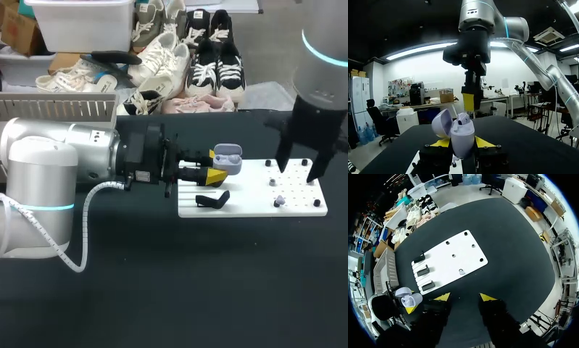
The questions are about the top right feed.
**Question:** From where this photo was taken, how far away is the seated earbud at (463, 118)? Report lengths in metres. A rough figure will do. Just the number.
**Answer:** 0.10

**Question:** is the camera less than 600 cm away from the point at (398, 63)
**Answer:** yep

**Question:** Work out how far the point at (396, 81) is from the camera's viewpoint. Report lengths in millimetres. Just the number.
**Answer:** 2993

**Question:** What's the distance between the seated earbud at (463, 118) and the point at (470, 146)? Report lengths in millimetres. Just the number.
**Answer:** 32

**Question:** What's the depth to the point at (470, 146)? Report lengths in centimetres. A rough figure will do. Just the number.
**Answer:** 9

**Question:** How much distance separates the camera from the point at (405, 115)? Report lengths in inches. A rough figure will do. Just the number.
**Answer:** 72

